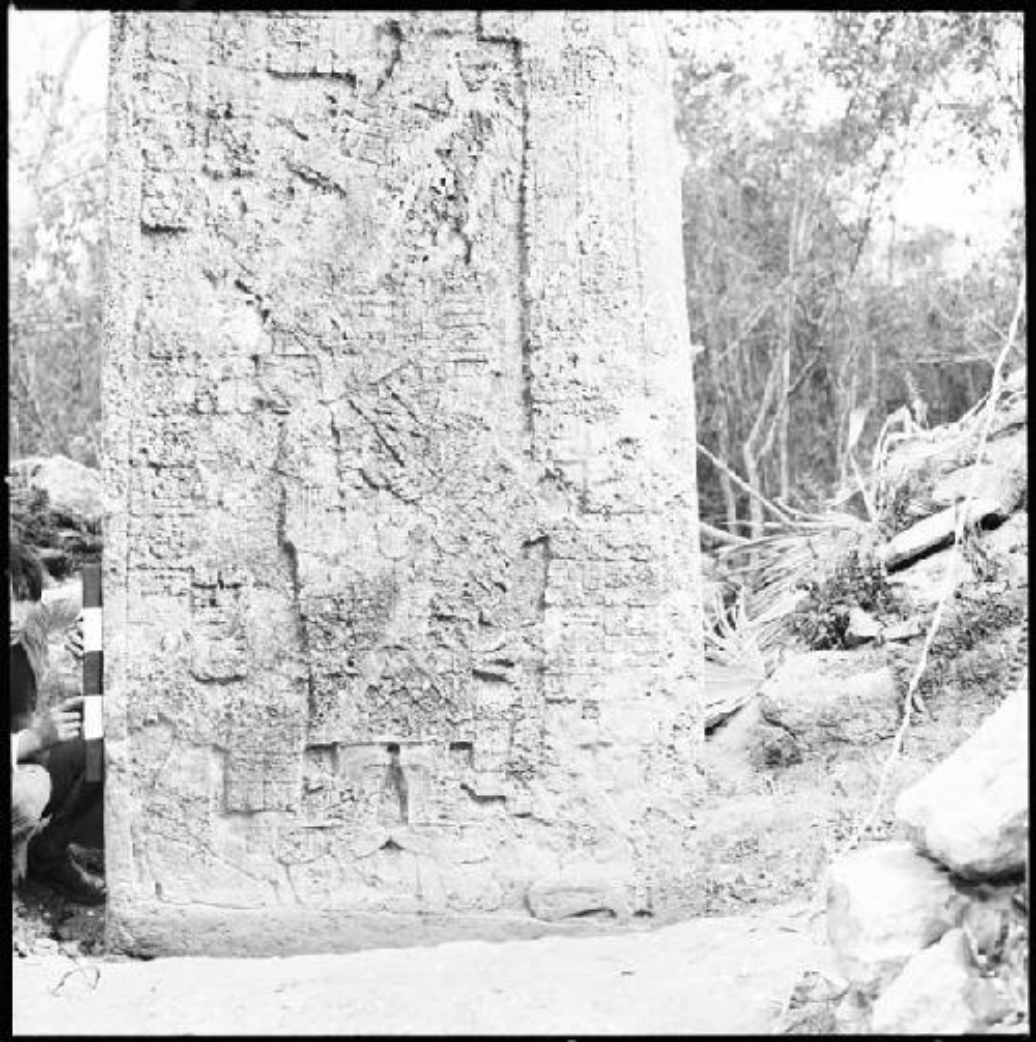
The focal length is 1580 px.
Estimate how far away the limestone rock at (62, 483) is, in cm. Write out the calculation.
Opposite edges: (9, 464), (103, 503)
Actual size: about 43.5 cm
Apparent size = sqrt((103 - 9)^2 + (503 - 464)^2) = 102 px
Distance = focal length * actual size / apparent size = 1580 * 43.5 / 102 = 673.8 cm
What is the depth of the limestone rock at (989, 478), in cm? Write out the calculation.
Opposite edges: (933, 491), (1027, 491)
Actual size: about 33.7 cm
Apparent size = 1027 - 933 = 94 px
Distance = focal length * actual size / apparent size = 1580 * 33.7 / 94 = 566.4 cm
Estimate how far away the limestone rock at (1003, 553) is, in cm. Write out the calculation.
Opposite edges: (1021, 511), (1021, 586)
Actual size: about 24.9 cm
Apparent size = 586 - 511 = 75 px
Distance = focal length * actual size / apparent size = 1580 * 24.9 / 75 = 524.6 cm
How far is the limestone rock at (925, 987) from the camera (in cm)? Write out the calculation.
Opposite edges: (870, 1019), (981, 1020)
Actual size: about 19.3 cm
Apparent size = sqrt((981 - 870)^2 + (1020 - 1019)^2) = 111 px
Distance = focal length * actual size / apparent size = 1580 * 19.3 / 111 = 274.7 cm
